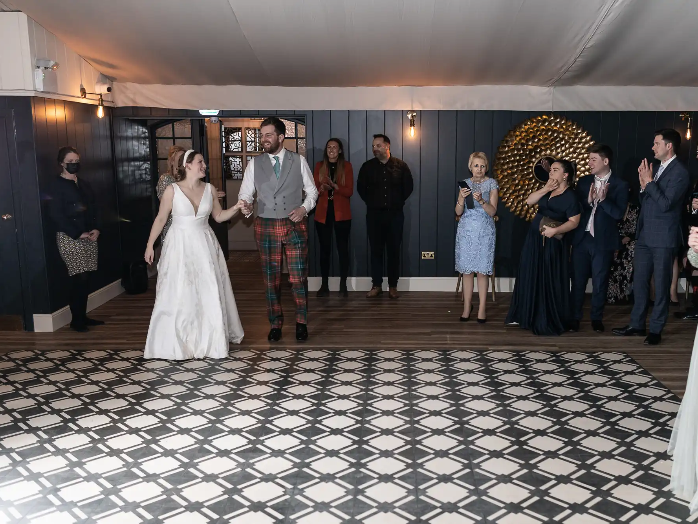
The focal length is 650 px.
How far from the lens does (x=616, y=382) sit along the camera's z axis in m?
4.42

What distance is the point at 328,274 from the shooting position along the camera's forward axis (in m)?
7.44

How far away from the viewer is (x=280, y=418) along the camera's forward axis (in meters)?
3.91

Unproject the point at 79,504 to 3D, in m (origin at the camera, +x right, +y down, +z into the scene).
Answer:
(-1.23, 1.11, 2.99)

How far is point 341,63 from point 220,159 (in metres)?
3.82

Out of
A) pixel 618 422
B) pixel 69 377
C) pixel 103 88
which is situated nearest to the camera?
pixel 618 422

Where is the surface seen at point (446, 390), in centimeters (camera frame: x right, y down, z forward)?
(65, 86, 430)

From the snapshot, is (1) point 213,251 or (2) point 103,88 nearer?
(1) point 213,251

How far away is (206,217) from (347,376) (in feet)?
5.42

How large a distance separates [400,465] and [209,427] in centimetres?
119

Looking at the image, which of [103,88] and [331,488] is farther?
[103,88]

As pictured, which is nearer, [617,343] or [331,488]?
[331,488]

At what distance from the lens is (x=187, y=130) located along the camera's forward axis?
8390 mm

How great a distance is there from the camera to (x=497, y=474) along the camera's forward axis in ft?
10.5

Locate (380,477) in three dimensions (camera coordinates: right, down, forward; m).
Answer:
(0.16, 1.06, 3.18)

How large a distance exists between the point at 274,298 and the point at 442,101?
3.04 metres

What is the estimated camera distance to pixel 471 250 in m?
5.83

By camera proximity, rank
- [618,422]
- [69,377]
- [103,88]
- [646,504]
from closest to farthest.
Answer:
[646,504]
[618,422]
[69,377]
[103,88]

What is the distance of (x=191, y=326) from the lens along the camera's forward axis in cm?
500

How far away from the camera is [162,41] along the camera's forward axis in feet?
19.1

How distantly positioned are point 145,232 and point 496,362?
4890mm

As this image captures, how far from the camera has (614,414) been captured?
3.90m

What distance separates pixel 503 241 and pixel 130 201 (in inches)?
169
